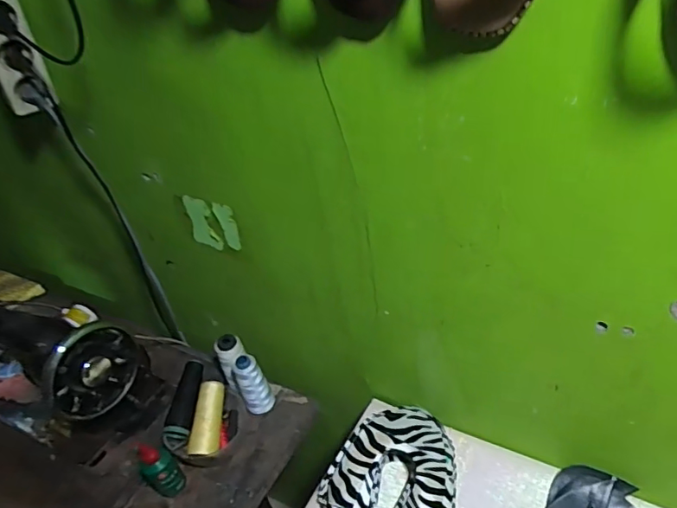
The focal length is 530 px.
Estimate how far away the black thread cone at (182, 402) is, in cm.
78.9
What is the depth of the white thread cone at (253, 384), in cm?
82.7
